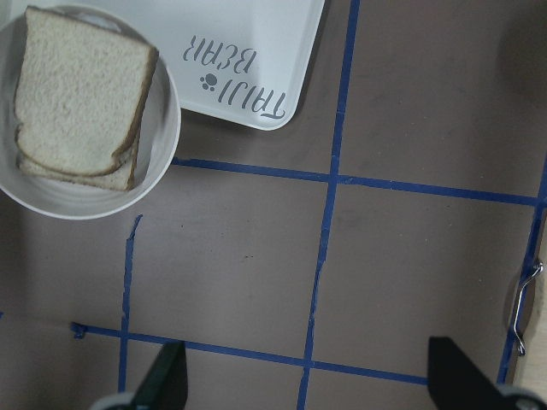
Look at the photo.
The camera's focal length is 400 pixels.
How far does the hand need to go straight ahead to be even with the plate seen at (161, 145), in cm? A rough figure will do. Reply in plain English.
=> For the fingertips to be even with the plate seen at (161, 145), the arm must advance 23 cm.
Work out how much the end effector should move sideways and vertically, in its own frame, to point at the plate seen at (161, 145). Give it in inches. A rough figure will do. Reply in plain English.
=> Aligning the claw with the plate seen at (161, 145) in the gripper's frame takes 5 in left and 4 in up.
